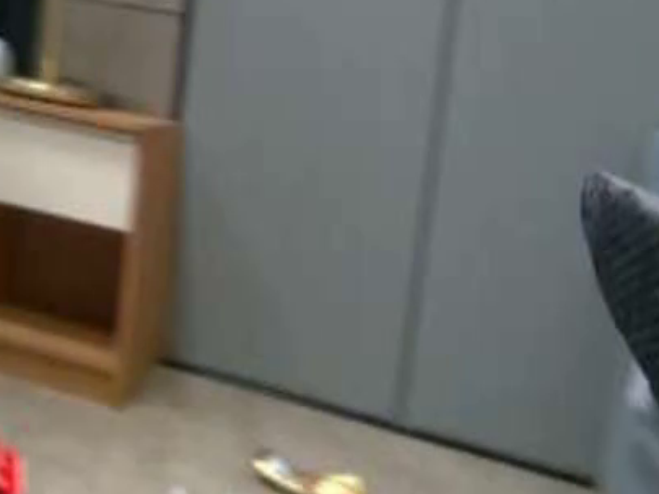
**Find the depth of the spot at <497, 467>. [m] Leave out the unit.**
1.70

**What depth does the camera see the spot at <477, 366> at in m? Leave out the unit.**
1.72

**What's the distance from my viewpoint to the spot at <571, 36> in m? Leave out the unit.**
1.64

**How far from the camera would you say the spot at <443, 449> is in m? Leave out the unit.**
1.72

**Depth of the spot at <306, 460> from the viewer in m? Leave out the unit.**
1.49

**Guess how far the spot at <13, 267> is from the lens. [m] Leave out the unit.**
1.76

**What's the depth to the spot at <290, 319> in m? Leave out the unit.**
1.76

